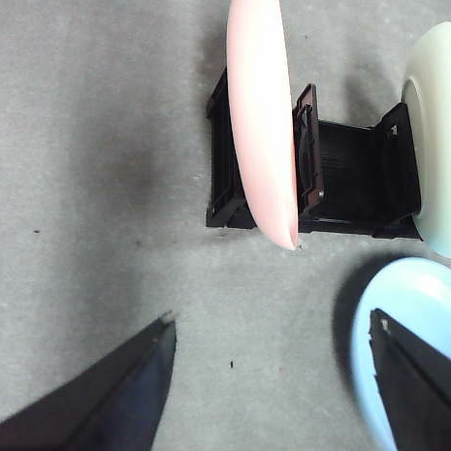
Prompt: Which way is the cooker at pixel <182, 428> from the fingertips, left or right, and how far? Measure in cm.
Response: no cooker in view

Prompt: Give the pixel coordinates of the blue plate.
Response: <441, 325>

